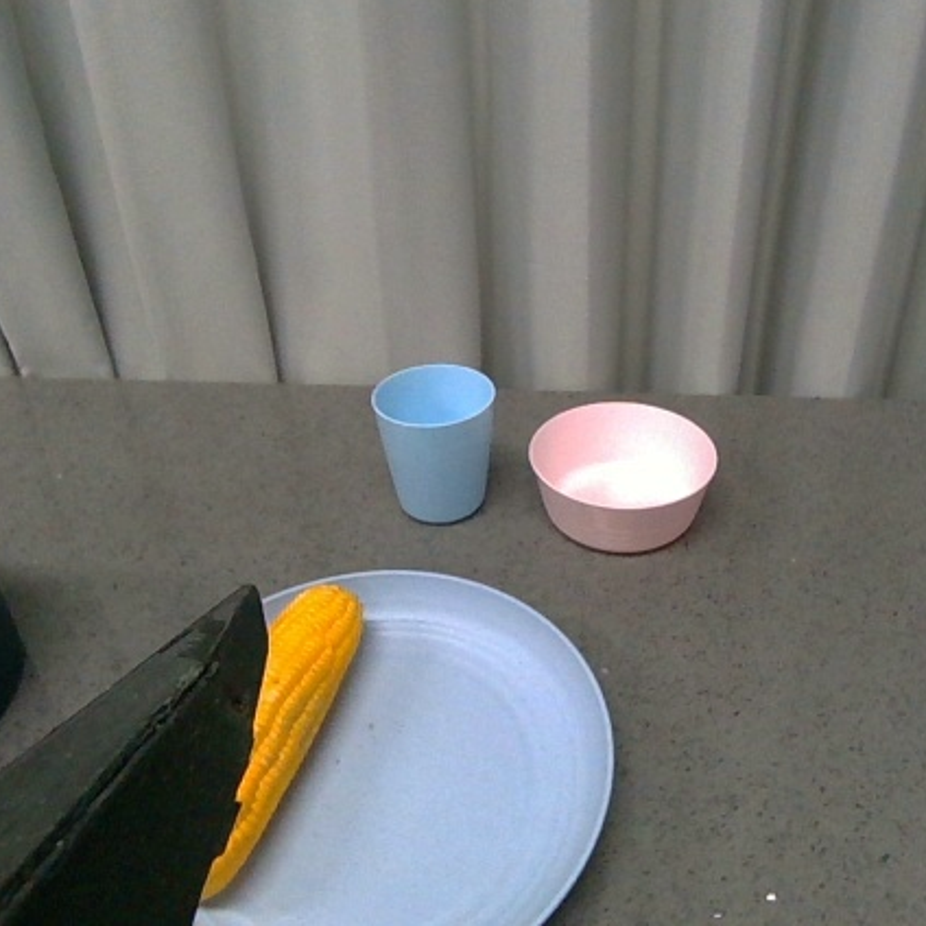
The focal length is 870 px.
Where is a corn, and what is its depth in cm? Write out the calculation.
Location: (317, 632)
Endpoints: (233, 878), (330, 586)
Apparent size = √((330 − 233)² + (878 − 586)²) = 308 px
Real size ≈ 14.3 cm
Depth = focal length × real size / apparent size = 870 × 14.3 / 308 = 40.4 cm
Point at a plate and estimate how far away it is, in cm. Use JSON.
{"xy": [448, 800], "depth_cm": 38.9}
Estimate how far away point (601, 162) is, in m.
0.64
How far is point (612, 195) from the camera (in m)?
0.66
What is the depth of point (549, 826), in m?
0.37
